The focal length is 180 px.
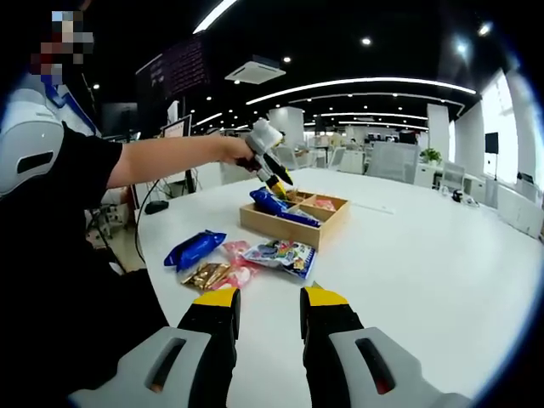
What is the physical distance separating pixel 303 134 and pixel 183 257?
5878 mm

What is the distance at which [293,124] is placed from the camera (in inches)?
205.92

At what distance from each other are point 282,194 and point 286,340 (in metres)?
0.352

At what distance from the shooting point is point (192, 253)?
0.872ft

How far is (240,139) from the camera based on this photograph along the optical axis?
16.70 inches

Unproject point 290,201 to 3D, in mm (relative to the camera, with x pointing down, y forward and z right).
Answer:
(-15, 470, 52)

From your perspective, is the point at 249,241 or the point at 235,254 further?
the point at 249,241

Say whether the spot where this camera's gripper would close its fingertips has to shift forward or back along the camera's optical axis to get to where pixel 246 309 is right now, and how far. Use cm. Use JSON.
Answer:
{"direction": "forward", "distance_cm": 6.8}

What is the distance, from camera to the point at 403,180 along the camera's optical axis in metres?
1.001

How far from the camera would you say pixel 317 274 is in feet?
0.835

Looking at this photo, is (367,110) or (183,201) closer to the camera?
(183,201)

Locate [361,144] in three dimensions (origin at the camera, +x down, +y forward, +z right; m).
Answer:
(-1.976, 4.893, 2.873)

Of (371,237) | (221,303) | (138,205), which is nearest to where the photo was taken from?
(221,303)

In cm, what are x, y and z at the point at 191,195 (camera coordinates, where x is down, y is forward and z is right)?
(-5.2, 74.3, -35.0)

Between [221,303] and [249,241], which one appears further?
[249,241]

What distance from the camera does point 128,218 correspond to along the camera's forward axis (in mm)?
2245

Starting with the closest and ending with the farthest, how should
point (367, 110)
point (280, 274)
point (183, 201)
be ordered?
point (280, 274) → point (183, 201) → point (367, 110)

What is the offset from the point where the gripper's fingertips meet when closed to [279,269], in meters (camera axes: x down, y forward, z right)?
(0.044, 0.145, 0.002)

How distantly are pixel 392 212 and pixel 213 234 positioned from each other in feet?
1.633

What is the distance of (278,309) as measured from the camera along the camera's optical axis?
195 millimetres

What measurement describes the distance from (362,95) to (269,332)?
580.9 cm

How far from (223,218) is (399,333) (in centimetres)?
46.6

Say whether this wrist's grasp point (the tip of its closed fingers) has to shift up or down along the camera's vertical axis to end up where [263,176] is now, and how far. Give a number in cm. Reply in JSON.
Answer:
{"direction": "up", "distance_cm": 13.0}

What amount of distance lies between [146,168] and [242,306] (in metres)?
0.326

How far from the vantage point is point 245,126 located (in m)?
5.218

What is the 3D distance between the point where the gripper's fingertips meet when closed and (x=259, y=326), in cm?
9.5

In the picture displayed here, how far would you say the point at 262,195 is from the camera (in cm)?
43.3
